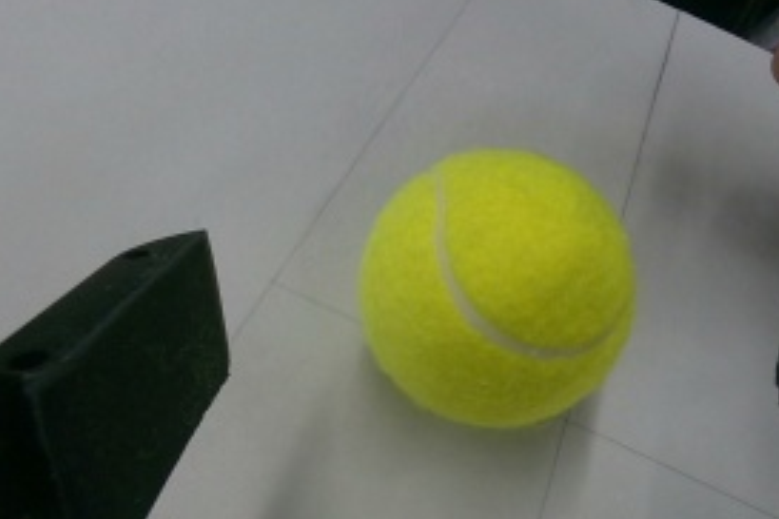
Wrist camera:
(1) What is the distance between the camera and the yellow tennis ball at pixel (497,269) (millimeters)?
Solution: 121
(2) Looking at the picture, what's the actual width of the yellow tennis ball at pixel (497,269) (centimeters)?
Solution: 6.0
